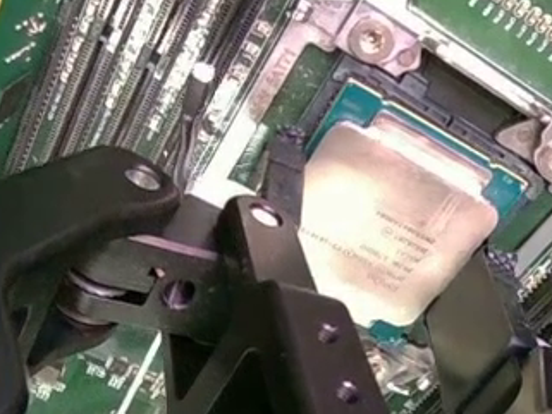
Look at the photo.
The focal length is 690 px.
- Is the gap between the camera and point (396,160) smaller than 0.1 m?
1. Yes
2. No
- 2.
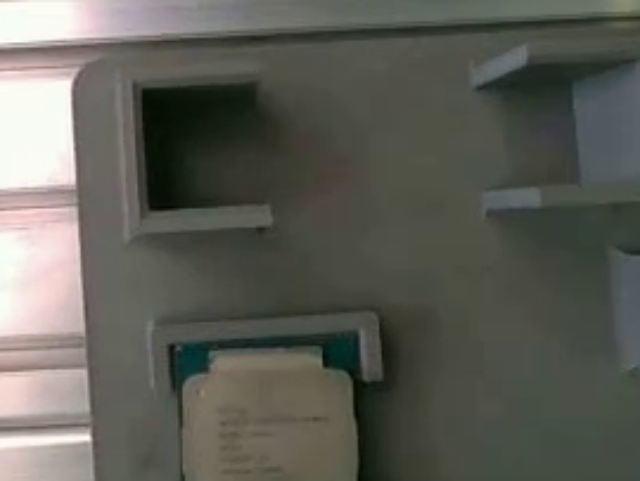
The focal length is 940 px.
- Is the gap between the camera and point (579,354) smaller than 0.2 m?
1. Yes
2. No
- 2.
